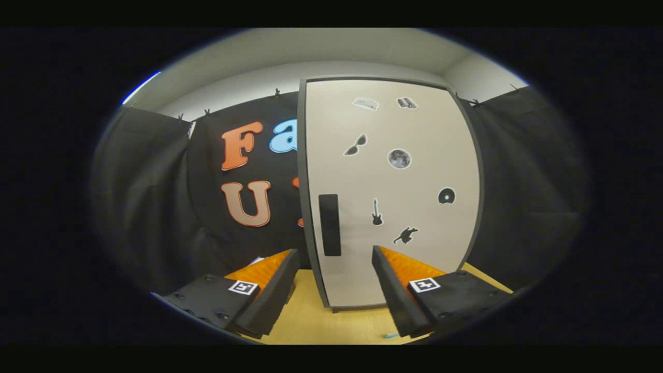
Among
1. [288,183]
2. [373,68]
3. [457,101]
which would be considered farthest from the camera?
[373,68]

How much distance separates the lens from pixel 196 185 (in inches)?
37.65

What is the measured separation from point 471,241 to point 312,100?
0.557 m

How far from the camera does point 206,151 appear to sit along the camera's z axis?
3.181 feet

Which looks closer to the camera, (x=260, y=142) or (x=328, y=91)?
(x=328, y=91)

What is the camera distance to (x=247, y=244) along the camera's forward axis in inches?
37.92

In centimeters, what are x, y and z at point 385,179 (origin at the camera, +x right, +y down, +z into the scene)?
(9.6, -3.1, 31.8)

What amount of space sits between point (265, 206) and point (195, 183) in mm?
675

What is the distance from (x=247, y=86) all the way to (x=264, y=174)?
53.77 inches

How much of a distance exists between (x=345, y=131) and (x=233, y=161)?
0.951 metres

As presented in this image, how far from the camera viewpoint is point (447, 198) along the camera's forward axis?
31.6cm

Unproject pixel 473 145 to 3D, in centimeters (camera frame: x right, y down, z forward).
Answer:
(34.0, -13.4, 29.7)

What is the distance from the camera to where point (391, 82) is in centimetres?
30.7

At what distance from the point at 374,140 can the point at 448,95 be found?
292 millimetres

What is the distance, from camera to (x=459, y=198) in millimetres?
314

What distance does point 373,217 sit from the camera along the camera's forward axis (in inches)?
12.95

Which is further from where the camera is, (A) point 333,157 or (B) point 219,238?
(B) point 219,238

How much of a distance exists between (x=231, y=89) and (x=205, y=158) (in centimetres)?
112.8

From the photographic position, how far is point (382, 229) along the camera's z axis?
331mm

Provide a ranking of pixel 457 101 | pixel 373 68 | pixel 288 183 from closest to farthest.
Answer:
pixel 457 101, pixel 288 183, pixel 373 68

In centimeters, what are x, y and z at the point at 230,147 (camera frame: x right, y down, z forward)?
(-71.6, -35.4, 95.9)

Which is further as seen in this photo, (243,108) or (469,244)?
(243,108)

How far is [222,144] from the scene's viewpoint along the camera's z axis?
0.963 metres
